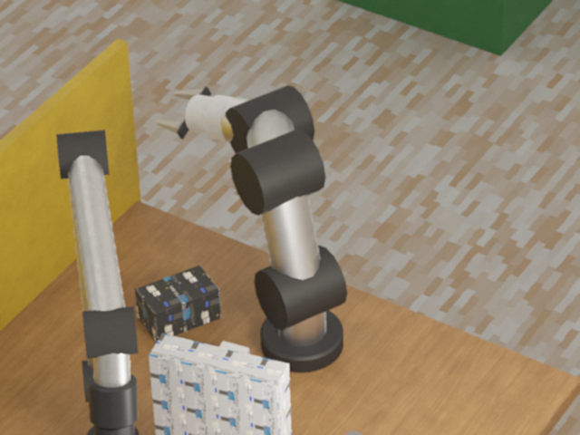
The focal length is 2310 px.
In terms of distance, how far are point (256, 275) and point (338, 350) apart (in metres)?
0.187

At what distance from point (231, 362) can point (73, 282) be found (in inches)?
26.03

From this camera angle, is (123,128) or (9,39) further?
(9,39)

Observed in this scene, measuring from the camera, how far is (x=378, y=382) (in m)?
3.732

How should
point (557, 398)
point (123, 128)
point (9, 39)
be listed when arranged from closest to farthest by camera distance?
point (557, 398), point (123, 128), point (9, 39)

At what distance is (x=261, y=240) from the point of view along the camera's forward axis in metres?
5.111

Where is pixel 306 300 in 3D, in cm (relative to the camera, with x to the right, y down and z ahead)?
(2.7, 13.2, 367.0)

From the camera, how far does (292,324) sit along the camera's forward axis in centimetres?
368.6

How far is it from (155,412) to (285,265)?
365 millimetres

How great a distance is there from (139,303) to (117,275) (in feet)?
2.249

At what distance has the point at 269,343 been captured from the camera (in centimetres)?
375.9

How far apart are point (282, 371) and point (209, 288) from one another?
1.686ft

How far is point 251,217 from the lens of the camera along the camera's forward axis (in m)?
5.171

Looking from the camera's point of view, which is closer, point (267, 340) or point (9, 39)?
point (267, 340)

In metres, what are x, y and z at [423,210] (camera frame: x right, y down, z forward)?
(0.299, -0.015, 5.176)

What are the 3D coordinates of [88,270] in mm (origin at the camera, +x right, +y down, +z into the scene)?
(-274, 72, 3143)

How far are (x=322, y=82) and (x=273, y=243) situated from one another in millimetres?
1936

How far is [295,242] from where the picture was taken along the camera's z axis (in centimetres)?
364.1

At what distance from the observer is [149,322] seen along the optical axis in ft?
12.492

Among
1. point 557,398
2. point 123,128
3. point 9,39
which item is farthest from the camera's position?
point 9,39

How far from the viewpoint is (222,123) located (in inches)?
151.06

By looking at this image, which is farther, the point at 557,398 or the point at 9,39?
the point at 9,39

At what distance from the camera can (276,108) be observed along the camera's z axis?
12.438ft
